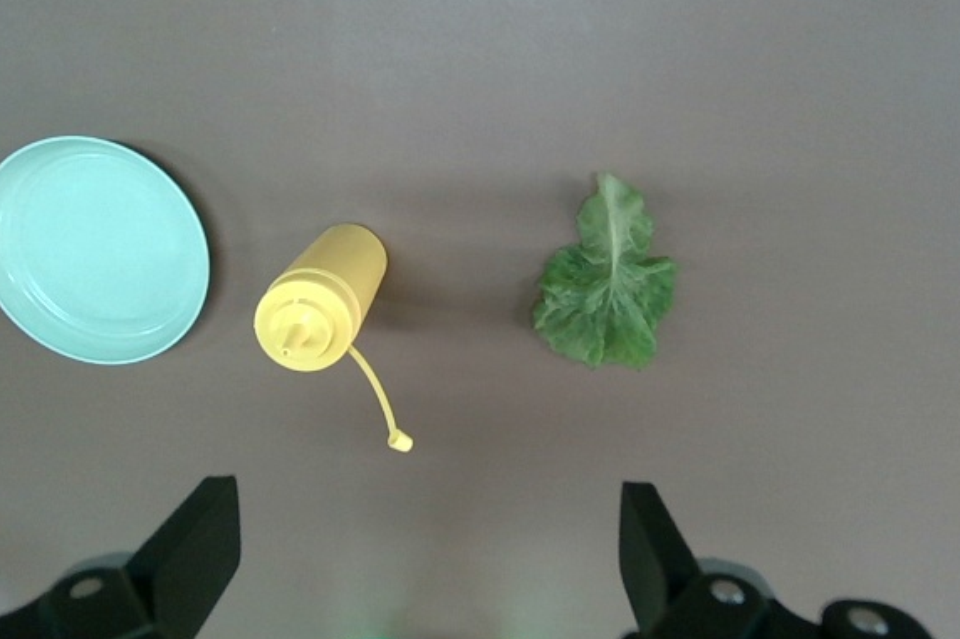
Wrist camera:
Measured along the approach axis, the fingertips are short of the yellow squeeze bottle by two hundred forty-one millimetres.
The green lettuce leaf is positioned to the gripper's right.
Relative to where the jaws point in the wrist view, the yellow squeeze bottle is eight millimetres up.
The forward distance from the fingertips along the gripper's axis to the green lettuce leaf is three hundred eighty-two millimetres.
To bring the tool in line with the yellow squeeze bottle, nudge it left.
